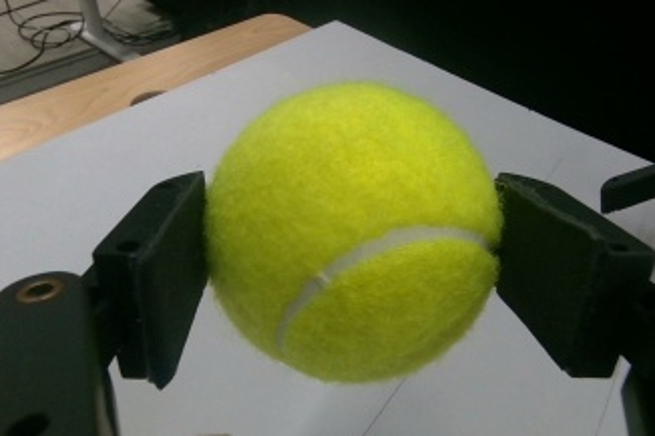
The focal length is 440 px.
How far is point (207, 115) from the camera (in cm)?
36.8
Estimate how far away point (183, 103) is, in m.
0.376
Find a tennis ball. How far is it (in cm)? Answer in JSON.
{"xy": [354, 215], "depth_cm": 6.6}
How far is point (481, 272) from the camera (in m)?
0.077
